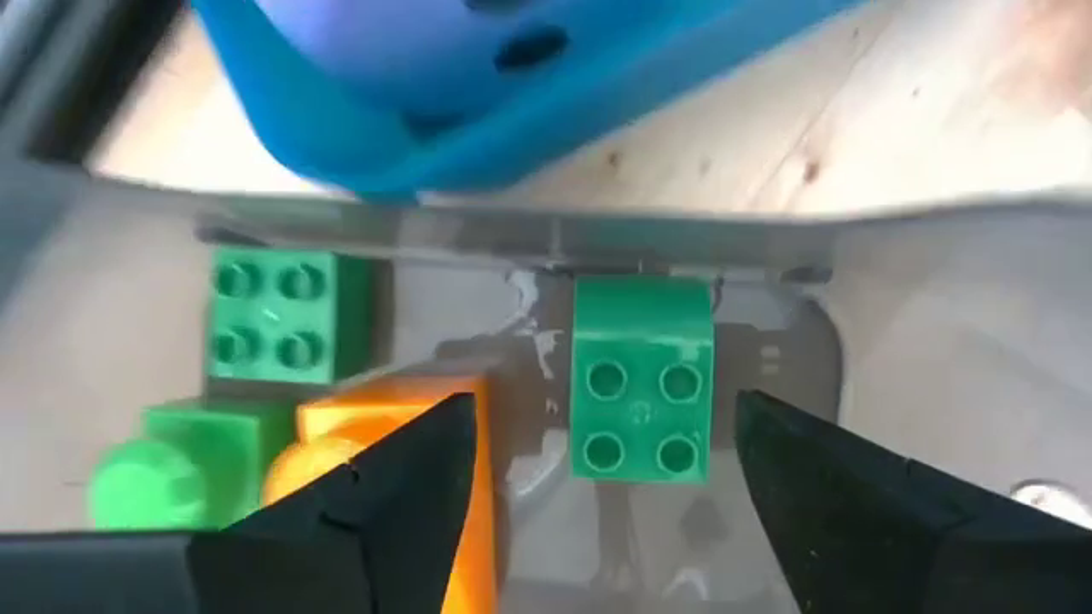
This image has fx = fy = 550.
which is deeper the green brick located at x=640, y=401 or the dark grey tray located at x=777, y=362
The dark grey tray.
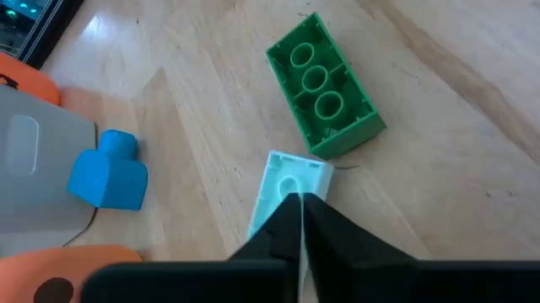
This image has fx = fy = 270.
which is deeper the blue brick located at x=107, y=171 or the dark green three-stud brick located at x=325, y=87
The blue brick.
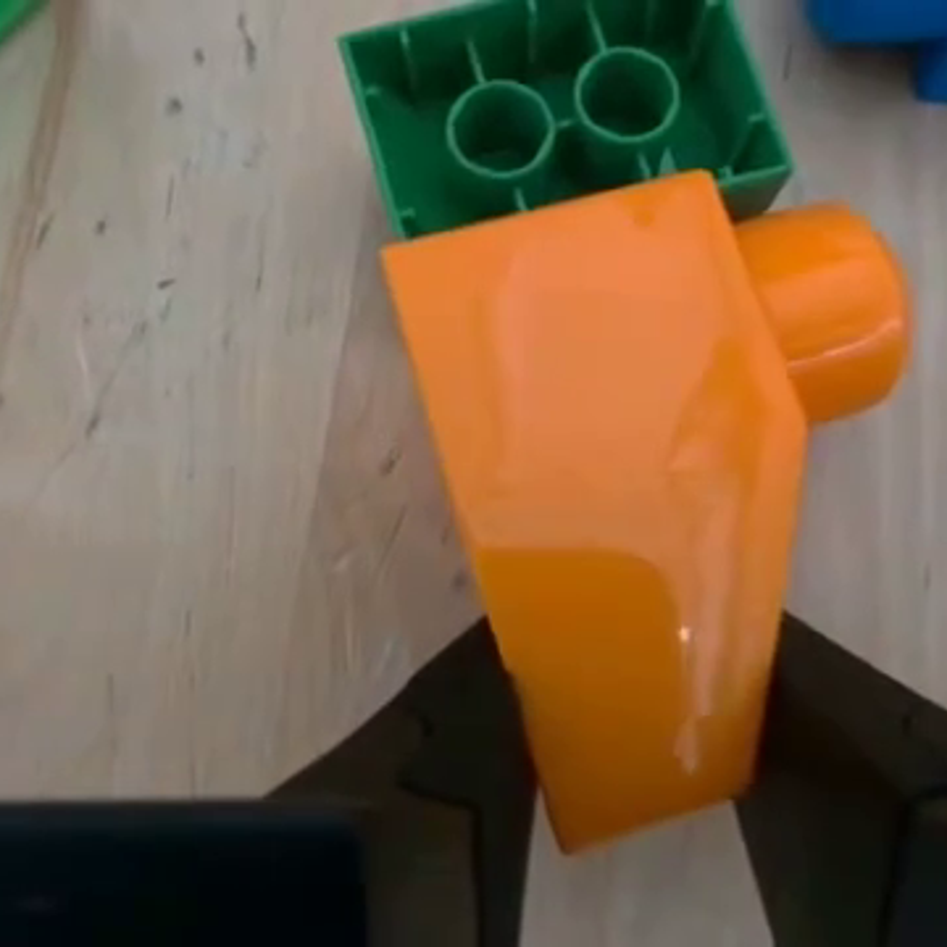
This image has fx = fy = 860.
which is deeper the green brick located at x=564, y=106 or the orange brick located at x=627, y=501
The green brick.
